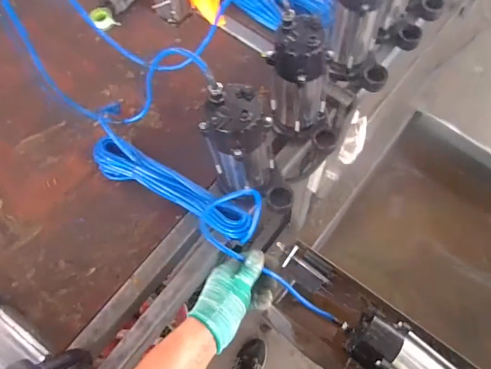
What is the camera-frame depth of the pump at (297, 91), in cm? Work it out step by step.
Opposite edges: (290, 9), (304, 146)
Real span across the view ≈ 26.8 cm
Span in pixels = √((304 - 290)² + (146 - 9)²) = 138 px
Focal length ≈ 360 px
Depth = focal length · real span / span in pixels = 360 · 26.8 / 138 = 69.9 cm
